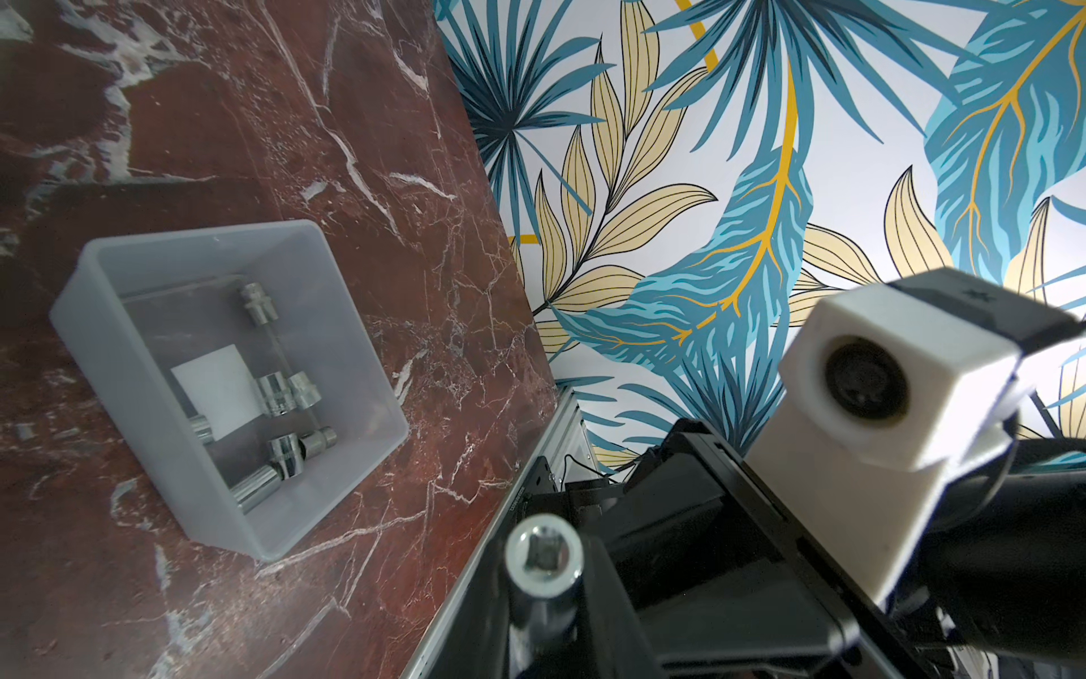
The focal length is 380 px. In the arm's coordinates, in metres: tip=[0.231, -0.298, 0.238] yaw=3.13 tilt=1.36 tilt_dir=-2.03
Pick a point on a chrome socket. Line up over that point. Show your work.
Chrome socket: pixel (543, 555)
Where the gripper would land: (110, 584)
Error right in the picture ≈ -0.012 m, after correcting for the viewing angle (in raw pixels, the point is right of the landing spot)
Error up in the picture ≈ -0.002 m
Picture right, in the arm's axes = (cos(yaw), sin(yaw)) = (cos(3.13), sin(3.13)) = (-1.000, 0.012)
Picture up, in the arm's axes = (-sin(yaw), cos(yaw)) = (-0.012, -1.000)
Move = error right × picture right + error up × picture up = -0.012 × (-1.000, 0.012) + (-0.002) × (-0.012, -1.000) = (0.012, 0.002) m
New position = tip + move = (0.231, -0.298) + (0.012, 0.002) = (0.243, -0.296) m
Length of the move = √(0.012² + 0.002²) = 0.012 m
Lined up before moving (within 0.02 m)? 0.012 < 0.02, so yes
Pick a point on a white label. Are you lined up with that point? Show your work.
White label: pixel (214, 378)
Where the gripper would land: (110, 584)
Error right in the picture ≈ -0.002 m
Error up in the picture ≈ 0.100 m
Picture right, in the arm's axes = (cos(yaw), sin(yaw)) = (cos(3.13), sin(3.13)) = (-1.000, 0.012)
Picture up, in the arm's axes = (-sin(yaw), cos(yaw)) = (-0.012, -1.000)
Move = error right × picture right + error up × picture up = -0.002 × (-1.000, 0.012) + 0.100 × (-0.012, -1.000) = (0.001, -0.100) m
New position = tip + move = (0.231, -0.298) + (0.001, -0.100) = (0.232, -0.398) m
Length of the move = √(0.001² + (-0.100)²) = 0.100 m
Lined up (within 0.02 m)? 0.100 ≥ 0.02, so no
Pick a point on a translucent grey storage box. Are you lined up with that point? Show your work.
Translucent grey storage box: pixel (346, 329)
Where the gripper would land: (110, 584)
Error right in the picture ≈ 0.030 m
Error up in the picture ≈ 0.136 m
Picture right, in the arm's axes = (cos(yaw), sin(yaw)) = (cos(3.13), sin(3.13)) = (-1.000, 0.012)
Picture up, in the arm's axes = (-sin(yaw), cos(yaw)) = (-0.012, -1.000)
Move = error right × picture right + error up × picture up = 0.030 × (-1.000, 0.012) + 0.136 × (-0.012, -1.000) = (-0.032, -0.136) m
New position = tip + move = (0.231, -0.298) + (-0.032, -0.136) = (0.199, -0.434) m
Length of the move = √((-0.032)² + (-0.136)²) = 0.140 m
Lined up (within 0.02 m)? 0.140 ≥ 0.02, so no
